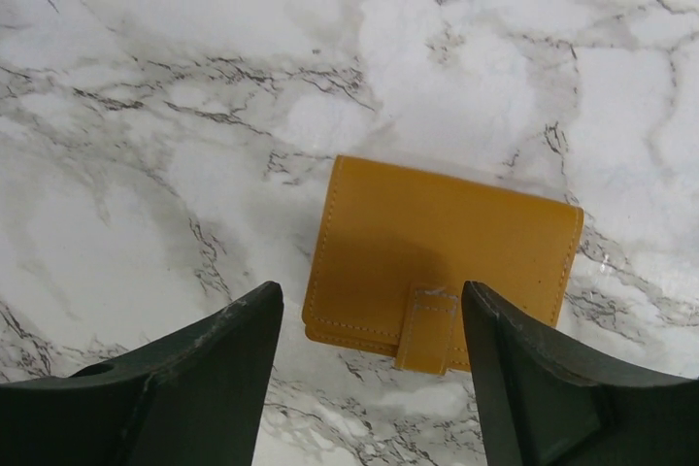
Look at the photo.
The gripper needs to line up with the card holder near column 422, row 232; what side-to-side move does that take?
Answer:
Around 1.9 centimetres right.
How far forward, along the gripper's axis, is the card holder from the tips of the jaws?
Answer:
The card holder is 2.8 centimetres ahead.
